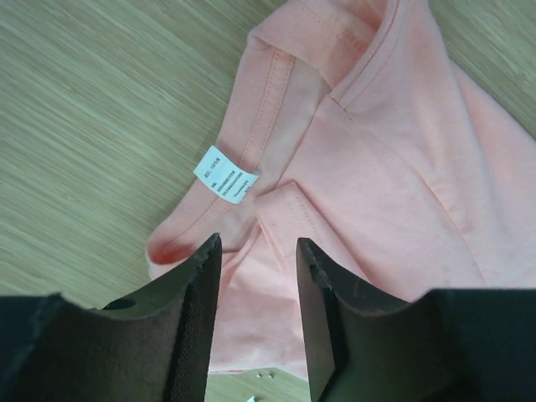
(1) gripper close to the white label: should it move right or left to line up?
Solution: left
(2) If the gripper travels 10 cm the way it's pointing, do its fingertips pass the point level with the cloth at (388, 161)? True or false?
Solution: True.
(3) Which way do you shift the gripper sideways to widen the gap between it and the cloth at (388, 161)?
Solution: left
